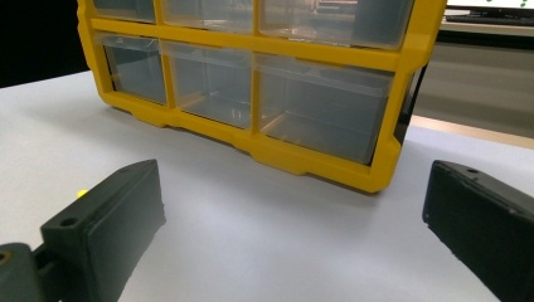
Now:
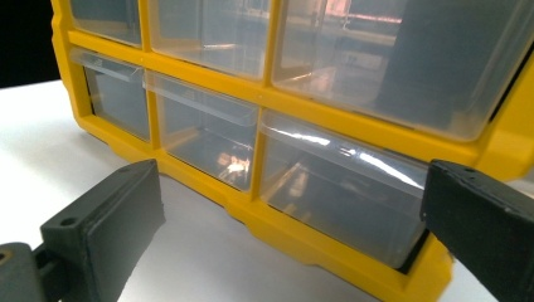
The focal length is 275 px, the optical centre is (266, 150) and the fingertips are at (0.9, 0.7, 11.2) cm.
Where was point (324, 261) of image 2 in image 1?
[313, 167]
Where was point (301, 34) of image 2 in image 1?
[279, 2]
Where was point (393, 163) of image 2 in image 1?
[352, 75]
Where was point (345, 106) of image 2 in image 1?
[314, 40]
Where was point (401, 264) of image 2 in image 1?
[367, 158]
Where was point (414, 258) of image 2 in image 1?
[375, 149]
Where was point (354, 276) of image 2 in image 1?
[334, 173]
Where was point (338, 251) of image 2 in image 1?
[322, 158]
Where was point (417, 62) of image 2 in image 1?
out of view
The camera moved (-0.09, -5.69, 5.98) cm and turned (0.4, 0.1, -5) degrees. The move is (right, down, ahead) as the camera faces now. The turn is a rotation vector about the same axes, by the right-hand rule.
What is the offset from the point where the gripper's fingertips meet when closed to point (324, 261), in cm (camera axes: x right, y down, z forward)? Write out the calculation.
Same point in image 1: (313, 167)
Lens distortion: small
With the camera's turn undone = (313, 167) rotated by (-0.4, -0.1, 5) degrees = (311, 173)
Disparity in y = 173 - 261 = -88 px
Pixels from centre = 173 - 150 = 23 px
Depth = (focal length · move down - pixels from centre · move ahead) / disparity = (275 · (-5.69) - 23 · 5.98) / (-88) = (-1564.75 - 137.54) / (-88) = -1702.29 / (-88) = 19.3 cm
Right of the camera = (x - centre x) · depth / focal length = (324 - 266) · 19.3 / 275 = 4.1 cm
Down from the camera = (y - centre y) · depth / focal length = (261 - 150) · 19.3 / 275 = 7.8 cm
Offset = (right, down, depth) - fingertips = (4.1, 7.8, 19.3) - (0.9, 0.7, 11.2) = (3.2, 7.1, 8.1) cm
Would the fingertips close on that exact spot? no
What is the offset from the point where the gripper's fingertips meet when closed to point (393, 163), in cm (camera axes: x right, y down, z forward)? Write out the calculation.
Same point in image 1: (352, 75)
Lens distortion: small
With the camera's turn undone = (352, 75) rotated by (-0.4, -0.1, 5) degrees = (357, 85)
Disparity in y = 85 - 163 = -78 px
Pixels from centre = 85 - 150 = -65 px
Depth = (focal length · move down - pixels from centre · move ahead) / disparity = (275 · (-5.69) - (-65) · 5.98) / (-78) = (-1564.75 - (-388.7)) / (-78) = -1176.05 / (-78) = 15.1 cm
Right of the camera = (x - centre x) · depth / focal length = (393 - 266) · 15.1 / 275 = 7.0 cm
Down from the camera = (y - centre y) · depth / focal length = (163 - 150) · 15.1 / 275 = 0.7 cm
Offset = (right, down, depth) - fingertips = (7.0, 0.7, 15.1) - (0.9, 0.7, 11.2) = (6.1, 0.0, 3.9) cm
Would the fingertips close on that exact spot? no
